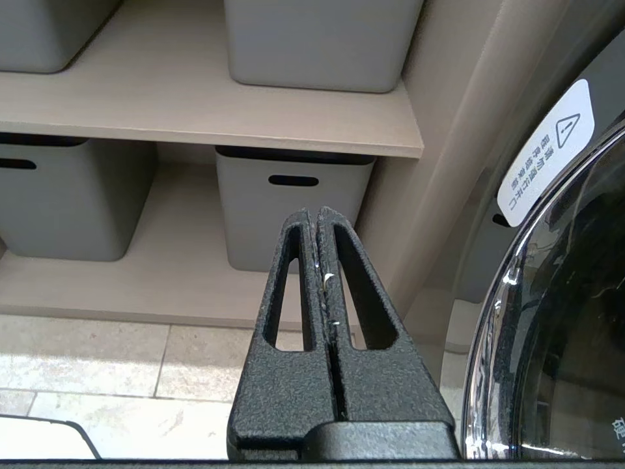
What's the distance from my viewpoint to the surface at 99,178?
0.671m, roughly.
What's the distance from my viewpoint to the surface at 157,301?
0.801m, roughly.
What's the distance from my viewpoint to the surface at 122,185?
0.781m, roughly.
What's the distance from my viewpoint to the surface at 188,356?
0.776m, roughly.
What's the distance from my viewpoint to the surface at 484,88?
0.382m, roughly.
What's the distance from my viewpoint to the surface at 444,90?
0.437m, roughly.
